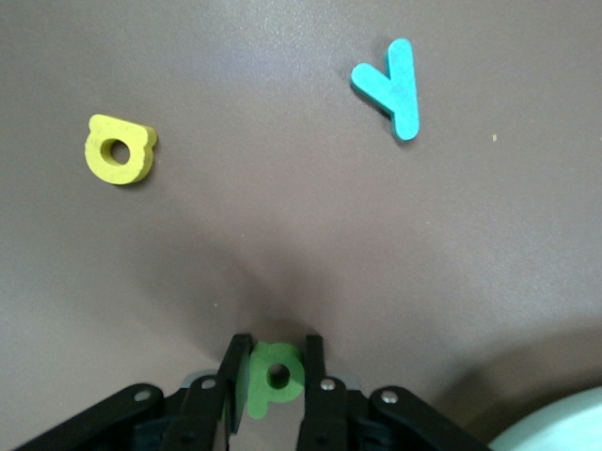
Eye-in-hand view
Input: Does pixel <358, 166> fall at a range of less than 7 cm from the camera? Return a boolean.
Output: false
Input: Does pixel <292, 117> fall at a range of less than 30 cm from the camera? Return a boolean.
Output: true
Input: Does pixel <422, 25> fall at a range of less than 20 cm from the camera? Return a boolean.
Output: true
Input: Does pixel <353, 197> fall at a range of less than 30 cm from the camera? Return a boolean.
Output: true
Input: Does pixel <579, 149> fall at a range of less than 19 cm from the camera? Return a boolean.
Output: true
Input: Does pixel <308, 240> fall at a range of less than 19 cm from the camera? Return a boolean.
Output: true
